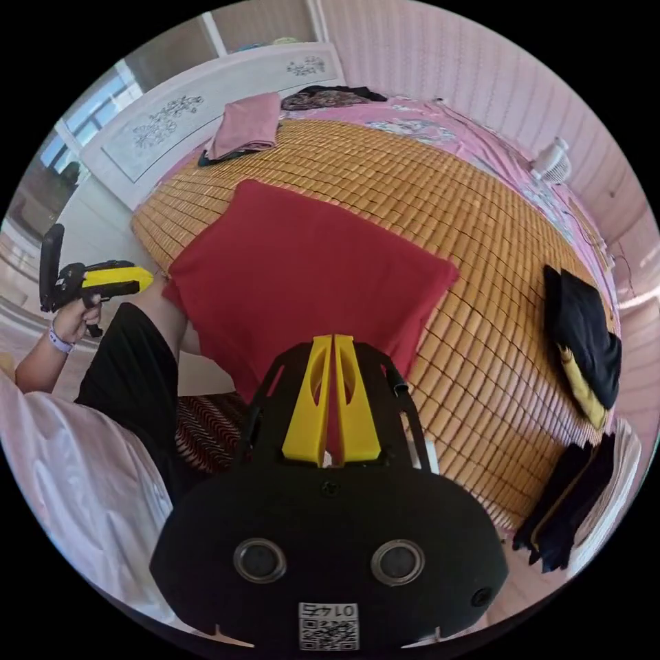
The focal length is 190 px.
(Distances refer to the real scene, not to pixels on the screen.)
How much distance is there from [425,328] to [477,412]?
14.7 cm

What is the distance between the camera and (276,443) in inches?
2.37

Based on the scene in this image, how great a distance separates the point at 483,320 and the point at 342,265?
234mm

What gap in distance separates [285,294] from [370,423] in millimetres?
229

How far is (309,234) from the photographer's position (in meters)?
0.279

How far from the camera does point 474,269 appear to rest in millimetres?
264

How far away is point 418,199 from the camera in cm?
31.5

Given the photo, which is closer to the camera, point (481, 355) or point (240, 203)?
point (481, 355)

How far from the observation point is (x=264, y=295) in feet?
0.867

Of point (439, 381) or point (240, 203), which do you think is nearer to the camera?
point (439, 381)

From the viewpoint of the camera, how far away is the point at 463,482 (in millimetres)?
193

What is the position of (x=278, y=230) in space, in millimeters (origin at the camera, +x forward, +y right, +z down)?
(287, -88, -178)

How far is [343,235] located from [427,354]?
21.4cm

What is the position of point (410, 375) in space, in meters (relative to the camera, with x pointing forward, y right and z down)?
(0.238, 0.105, 0.050)

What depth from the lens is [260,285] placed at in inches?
10.57

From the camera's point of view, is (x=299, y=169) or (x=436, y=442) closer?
(x=436, y=442)

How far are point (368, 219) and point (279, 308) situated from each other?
228 mm

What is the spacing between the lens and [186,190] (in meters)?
0.412

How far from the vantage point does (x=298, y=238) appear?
280 mm

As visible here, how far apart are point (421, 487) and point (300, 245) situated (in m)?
0.307

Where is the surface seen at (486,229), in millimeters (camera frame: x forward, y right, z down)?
(282, 321, -223)
